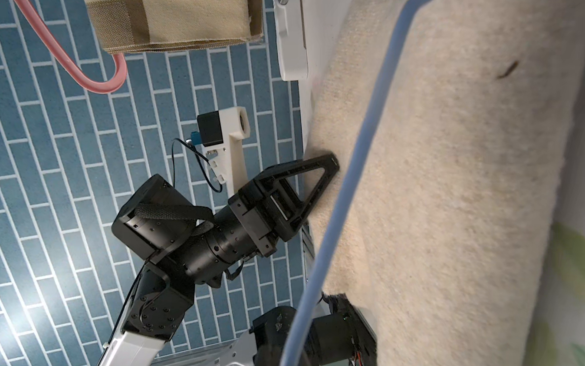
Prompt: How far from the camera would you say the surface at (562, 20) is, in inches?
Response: I'd say 3.7 inches.

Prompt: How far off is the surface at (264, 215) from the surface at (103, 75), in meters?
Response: Roughly 0.497 meters.

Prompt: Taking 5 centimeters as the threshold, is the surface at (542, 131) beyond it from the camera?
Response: yes

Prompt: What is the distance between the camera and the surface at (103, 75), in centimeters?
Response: Roughly 55.5 centimeters from the viewpoint.

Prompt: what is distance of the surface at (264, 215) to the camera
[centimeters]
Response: Estimated at 27.7 centimeters.

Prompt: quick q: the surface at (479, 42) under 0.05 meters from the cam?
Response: no

